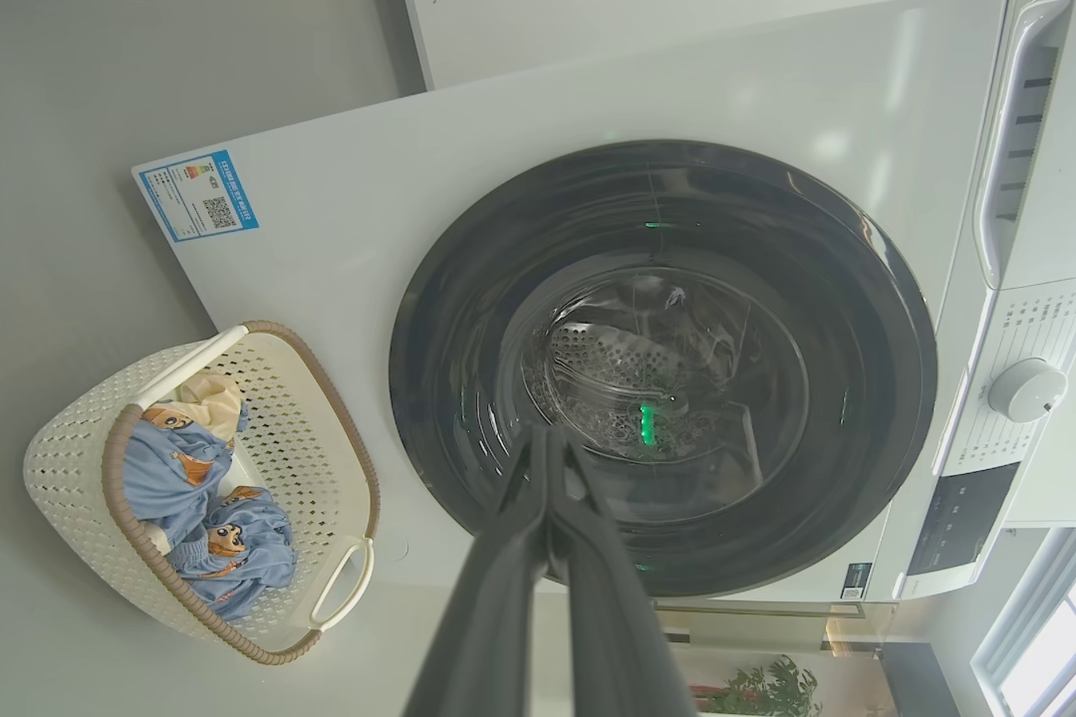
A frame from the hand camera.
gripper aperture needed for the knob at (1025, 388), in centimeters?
5.0
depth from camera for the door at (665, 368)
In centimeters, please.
50.6
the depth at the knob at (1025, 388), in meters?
0.388
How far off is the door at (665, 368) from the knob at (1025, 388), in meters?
0.295
